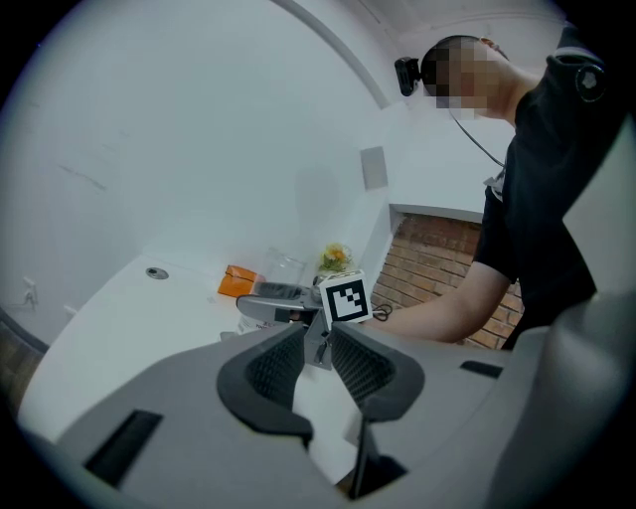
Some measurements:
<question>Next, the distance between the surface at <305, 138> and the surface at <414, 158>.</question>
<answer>24.7 inches.</answer>
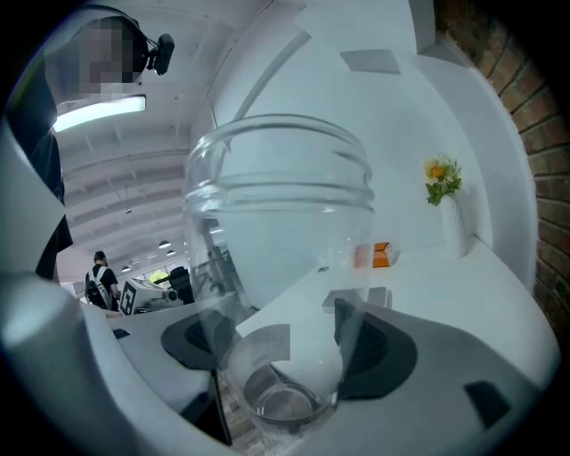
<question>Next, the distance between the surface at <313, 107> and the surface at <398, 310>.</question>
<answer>36.5 inches.</answer>
